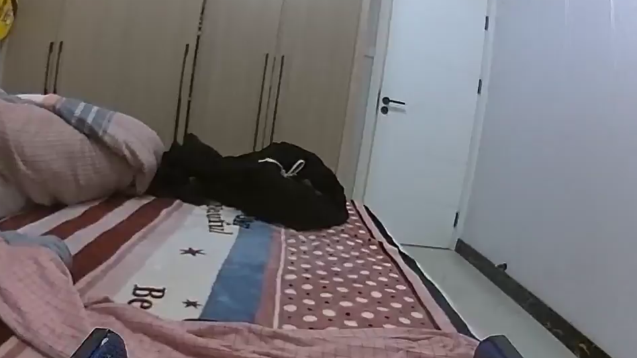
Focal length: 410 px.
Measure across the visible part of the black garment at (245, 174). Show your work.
Actual span ≈ 58.1 cm
Edges: (164, 155), (346, 199)
Apparent span = sqrt((346 - 164)^2 + (199 - 155)^2) = 187 px
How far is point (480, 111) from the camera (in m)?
2.75
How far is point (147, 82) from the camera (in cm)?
204.0
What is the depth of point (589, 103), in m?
1.62
